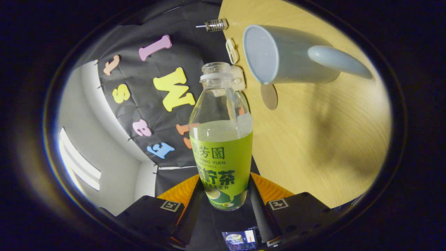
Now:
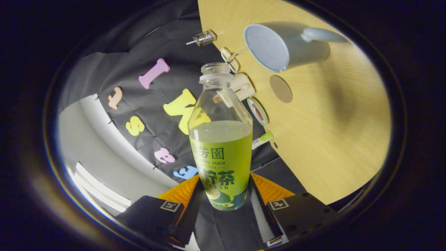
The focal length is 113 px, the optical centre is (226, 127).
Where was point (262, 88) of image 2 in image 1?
[252, 86]
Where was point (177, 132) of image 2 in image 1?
[160, 107]
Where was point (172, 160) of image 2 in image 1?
[148, 134]
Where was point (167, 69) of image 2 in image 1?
[169, 45]
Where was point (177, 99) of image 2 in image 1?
[169, 76]
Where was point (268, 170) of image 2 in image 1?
hidden
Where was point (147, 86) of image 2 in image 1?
[144, 58]
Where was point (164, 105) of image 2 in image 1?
[155, 78]
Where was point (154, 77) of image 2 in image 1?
[153, 51]
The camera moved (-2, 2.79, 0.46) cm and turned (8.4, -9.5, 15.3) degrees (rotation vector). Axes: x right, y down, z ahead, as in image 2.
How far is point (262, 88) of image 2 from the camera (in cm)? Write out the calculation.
Same point in image 1: (252, 86)
Lens distortion: too large to triangulate
Estimated depth: about 45.8 cm
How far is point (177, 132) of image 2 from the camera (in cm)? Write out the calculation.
Same point in image 1: (160, 107)
Lens distortion: too large to triangulate
Estimated depth: about 90.3 cm
